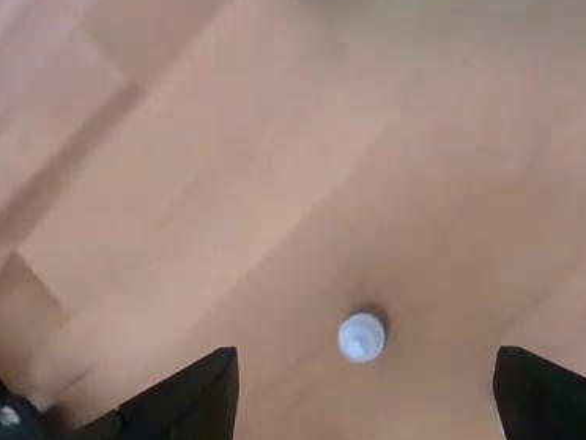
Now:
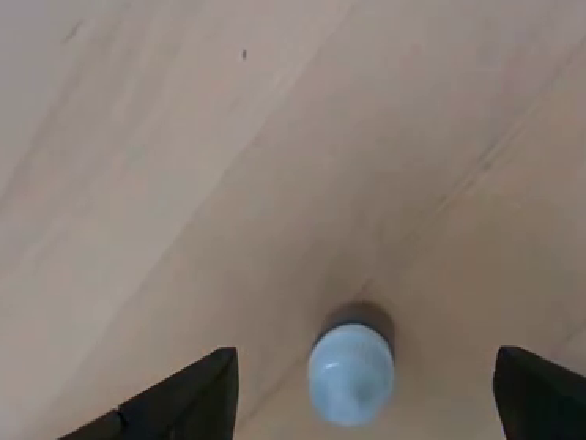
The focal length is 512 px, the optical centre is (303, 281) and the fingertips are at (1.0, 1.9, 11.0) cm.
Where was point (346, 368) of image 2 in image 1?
[358, 335]
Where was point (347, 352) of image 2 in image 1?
[360, 330]
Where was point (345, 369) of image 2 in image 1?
[357, 335]
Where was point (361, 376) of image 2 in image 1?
[365, 340]
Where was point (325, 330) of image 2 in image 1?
[348, 316]
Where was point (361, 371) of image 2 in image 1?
[366, 337]
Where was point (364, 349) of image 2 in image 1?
[370, 329]
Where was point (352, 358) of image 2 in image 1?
[363, 334]
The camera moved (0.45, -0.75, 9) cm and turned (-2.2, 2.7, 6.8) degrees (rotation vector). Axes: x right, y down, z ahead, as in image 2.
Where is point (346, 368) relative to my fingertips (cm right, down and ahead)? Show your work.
Match in image 1: (358, 335)
Lens distortion: small
Without the rotation = (358, 335) rotated by (2.2, -2.7, -6.8) degrees = (338, 310)
Parallax in y = 310 − 368 = -58 px
Pixels from centre = 310 − 281 = 29 px
Depth = (focal length × move down − pixels from centre × move ahead) ÷ parallax = (512 × (-0.75) − 29 × 9) ÷ (-58) = (-384 − 261) ÷ (-58) = -645 ÷ (-58) = 11.1 cm
Right of the camera = (x − centre x) × depth ÷ focal length = (346 − 303) × 11.1 ÷ 512 = 0.9 cm
Down from the camera = (y − centre y) × depth ÷ focal length = (368 − 281) × 11.1 ÷ 512 = 1.9 cm
Offset = (right, down, depth) − fingertips = (0.9, 1.9, 11.1) − (1.0, 1.9, 11.0) = (-0.1, 0.0, 0.1) cm
Between the fingers? yes
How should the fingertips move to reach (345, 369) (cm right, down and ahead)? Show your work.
Match in image 1: (357, 335)
Lens distortion: small
Without the rotation = (357, 335) rotated by (2.2, -2.7, -6.8) degrees = (337, 310)
Parallax in y = 310 − 369 = -59 px
Pixels from centre = 310 − 281 = 29 px
Depth = (focal length × move down − pixels from centre × move ahead) ÷ parallax = (512 × (-0.75) − 29 × 9) ÷ (-59) = (-384 − 261) ÷ (-59) = -645 ÷ (-59) = 10.9 cm
Right of the camera = (x − centre x) × depth ÷ focal length = (345 − 303) × 10.9 ÷ 512 = 0.9 cm
Down from the camera = (y − centre y) × depth ÷ focal length = (369 − 281) × 10.9 ÷ 512 = 1.9 cm
Offset = (right, down, depth) − fingertips = (0.9, 1.9, 10.9) − (1.0, 1.9, 11.0) = (-0.1, 0.0, -0.1) cm
Between the fingers? yes
